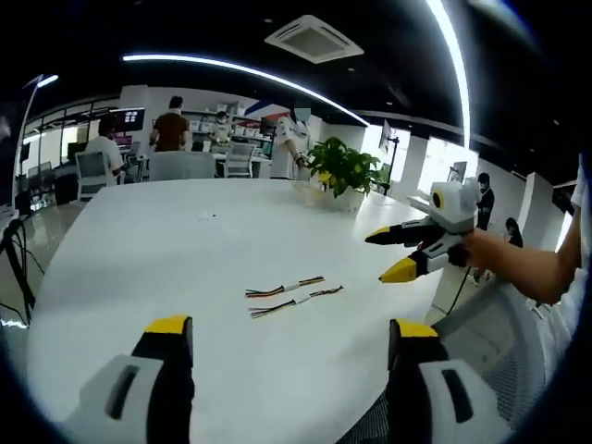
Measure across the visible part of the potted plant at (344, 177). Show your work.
Physical span ≈ 31.6 cm
Opposite edges: (309, 159), (369, 191)
Span in pixels = sqrt((369 - 309)^2 + (191 - 159)^2) = 68 px
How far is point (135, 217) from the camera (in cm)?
45.3
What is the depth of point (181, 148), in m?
2.026
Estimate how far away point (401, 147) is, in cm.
484.7
